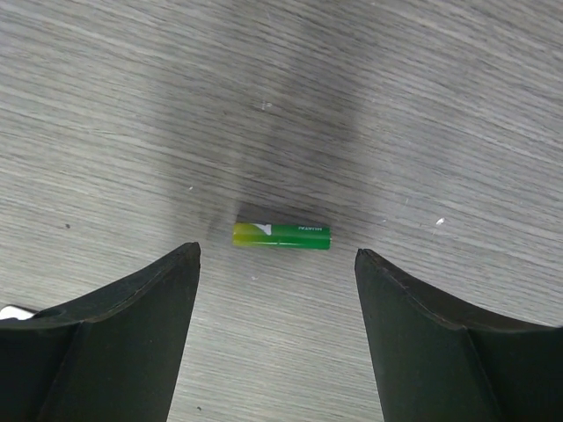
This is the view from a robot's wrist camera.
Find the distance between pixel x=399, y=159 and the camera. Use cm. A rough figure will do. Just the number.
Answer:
14
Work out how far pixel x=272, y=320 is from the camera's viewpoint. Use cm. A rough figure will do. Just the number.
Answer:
18
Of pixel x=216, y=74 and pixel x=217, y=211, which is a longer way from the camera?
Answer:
pixel x=217, y=211
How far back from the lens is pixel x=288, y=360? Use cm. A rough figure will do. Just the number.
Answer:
19
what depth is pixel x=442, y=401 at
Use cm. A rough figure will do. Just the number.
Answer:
7
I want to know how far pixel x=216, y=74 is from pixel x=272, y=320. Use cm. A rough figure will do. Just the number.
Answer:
12
